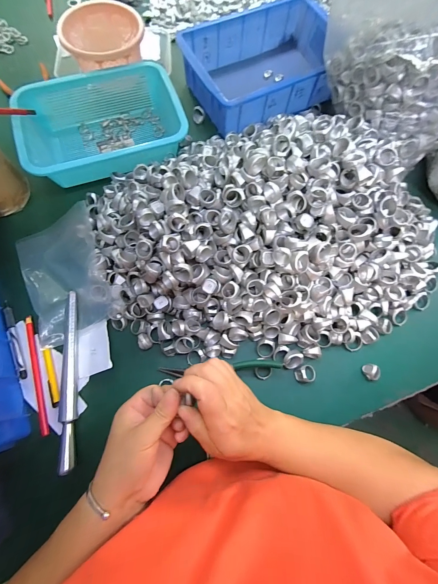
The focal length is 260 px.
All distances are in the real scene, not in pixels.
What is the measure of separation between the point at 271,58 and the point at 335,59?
256 mm

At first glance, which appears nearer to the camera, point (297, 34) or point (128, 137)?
point (128, 137)

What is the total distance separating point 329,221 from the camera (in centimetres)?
36.8

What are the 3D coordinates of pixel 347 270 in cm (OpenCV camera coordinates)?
(19.6, -3.3, 40.2)

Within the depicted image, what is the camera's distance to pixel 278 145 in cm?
37.8

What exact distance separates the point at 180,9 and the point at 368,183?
624 mm

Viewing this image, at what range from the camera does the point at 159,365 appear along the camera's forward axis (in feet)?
1.28

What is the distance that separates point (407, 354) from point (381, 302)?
9.0 cm

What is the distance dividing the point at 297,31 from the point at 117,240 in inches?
24.02

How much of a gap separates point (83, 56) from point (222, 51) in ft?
0.90

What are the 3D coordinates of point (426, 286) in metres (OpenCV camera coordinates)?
(0.335, -0.009, 0.424)

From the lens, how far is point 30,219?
1.580 feet

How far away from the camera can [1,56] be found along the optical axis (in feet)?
1.82

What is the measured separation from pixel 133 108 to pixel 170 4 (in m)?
0.32

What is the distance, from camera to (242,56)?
0.58 meters

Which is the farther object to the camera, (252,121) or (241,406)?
(252,121)

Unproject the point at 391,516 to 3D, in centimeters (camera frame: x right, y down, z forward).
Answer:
(16.3, 21.3, 24.8)

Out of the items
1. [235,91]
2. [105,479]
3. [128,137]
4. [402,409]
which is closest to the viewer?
[105,479]

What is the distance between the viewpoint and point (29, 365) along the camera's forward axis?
382 mm

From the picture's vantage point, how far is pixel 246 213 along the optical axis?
0.35 meters

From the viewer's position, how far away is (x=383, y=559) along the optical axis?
0.18m

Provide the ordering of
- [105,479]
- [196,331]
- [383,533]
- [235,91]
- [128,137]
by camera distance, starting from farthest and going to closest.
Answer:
[235,91]
[128,137]
[196,331]
[105,479]
[383,533]

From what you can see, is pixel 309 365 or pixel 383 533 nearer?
pixel 383 533
